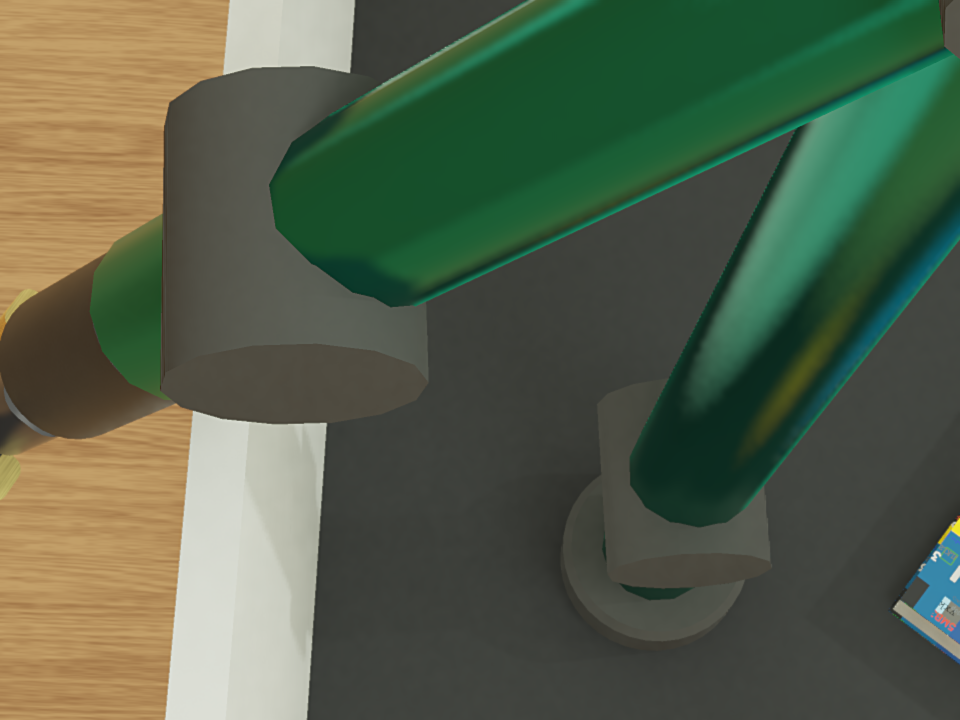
Question: What's the depth of the spot at (632,89) in this frame? In inches, please.
Answer: Around 16.6 inches

Question: what depth is the spot at (281,47) at
In inches, please.
Answer: Around 29.0 inches

Question: Tell me the distance from the camera to the spot at (110,384). In inches, please.
Answer: Around 22.8 inches

Question: Need to know the nearer one: the spot at (781,399) or the spot at (761,576).
Answer: The spot at (781,399)

Question: From where this photo was taken, how far away is the spot at (80,273)? In inches, please.
Answer: Around 23.2 inches

